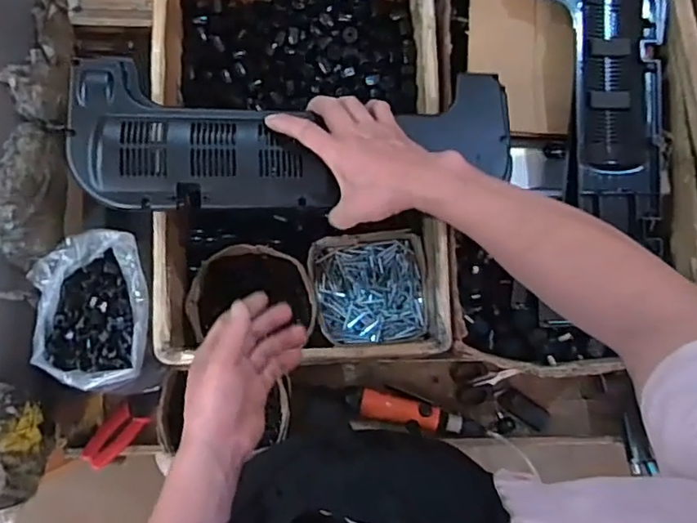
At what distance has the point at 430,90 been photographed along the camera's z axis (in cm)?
76.1

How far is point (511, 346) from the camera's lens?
32.06 inches

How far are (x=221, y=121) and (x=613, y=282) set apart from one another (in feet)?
1.38

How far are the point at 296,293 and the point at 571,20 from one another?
0.52 metres

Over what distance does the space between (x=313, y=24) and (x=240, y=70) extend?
4.85 inches

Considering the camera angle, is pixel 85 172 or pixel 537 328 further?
pixel 537 328

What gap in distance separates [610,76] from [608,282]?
437mm

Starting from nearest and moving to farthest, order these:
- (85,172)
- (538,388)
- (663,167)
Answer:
(85,172)
(663,167)
(538,388)

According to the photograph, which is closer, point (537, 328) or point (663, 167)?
point (537, 328)

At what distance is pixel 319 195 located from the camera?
65.1 centimetres

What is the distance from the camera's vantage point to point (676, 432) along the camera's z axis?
0.38m

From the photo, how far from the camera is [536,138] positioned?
2.807 ft

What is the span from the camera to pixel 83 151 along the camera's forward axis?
0.63 meters

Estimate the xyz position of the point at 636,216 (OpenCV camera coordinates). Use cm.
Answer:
(38.4, -6.1, 81.0)

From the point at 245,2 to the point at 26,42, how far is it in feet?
0.98

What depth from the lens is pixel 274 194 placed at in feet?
2.12

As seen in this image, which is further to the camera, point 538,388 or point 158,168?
point 538,388

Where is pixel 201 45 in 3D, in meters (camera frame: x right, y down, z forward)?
(-0.208, -0.305, 0.858)

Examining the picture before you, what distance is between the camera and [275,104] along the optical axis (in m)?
0.86

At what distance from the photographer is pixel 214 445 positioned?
541mm

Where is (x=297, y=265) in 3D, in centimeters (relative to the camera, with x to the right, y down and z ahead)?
(-6.7, 0.6, 80.9)

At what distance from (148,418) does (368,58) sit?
1.927ft

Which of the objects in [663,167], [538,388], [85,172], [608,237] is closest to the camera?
[608,237]
